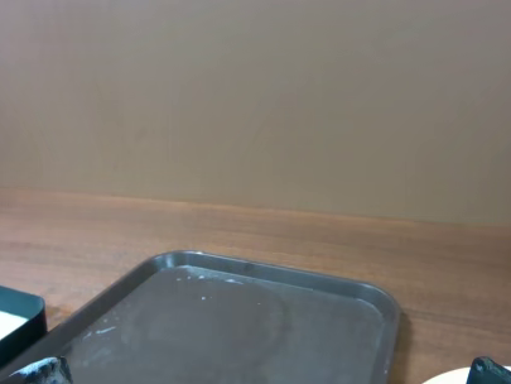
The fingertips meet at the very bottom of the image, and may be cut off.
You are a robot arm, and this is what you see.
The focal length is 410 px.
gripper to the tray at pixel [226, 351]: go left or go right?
left
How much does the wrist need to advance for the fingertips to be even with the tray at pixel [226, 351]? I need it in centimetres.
21.0
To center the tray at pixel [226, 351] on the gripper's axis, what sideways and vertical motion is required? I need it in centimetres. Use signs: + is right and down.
[-3.9, 18.0]
